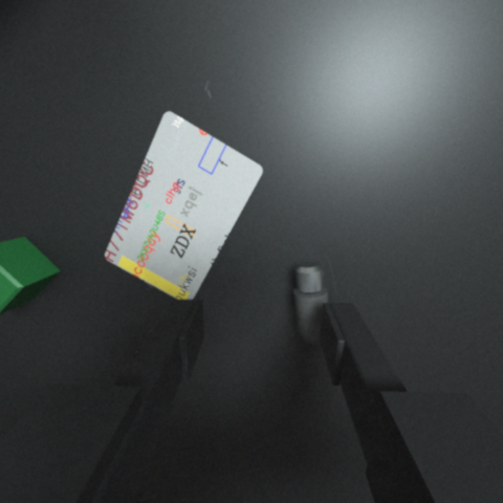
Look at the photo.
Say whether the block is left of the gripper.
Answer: Yes
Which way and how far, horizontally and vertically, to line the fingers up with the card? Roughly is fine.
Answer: 2 inches left, then 2 inches up
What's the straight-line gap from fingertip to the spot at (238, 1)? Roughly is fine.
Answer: 5 inches
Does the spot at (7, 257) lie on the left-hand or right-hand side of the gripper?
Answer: Left
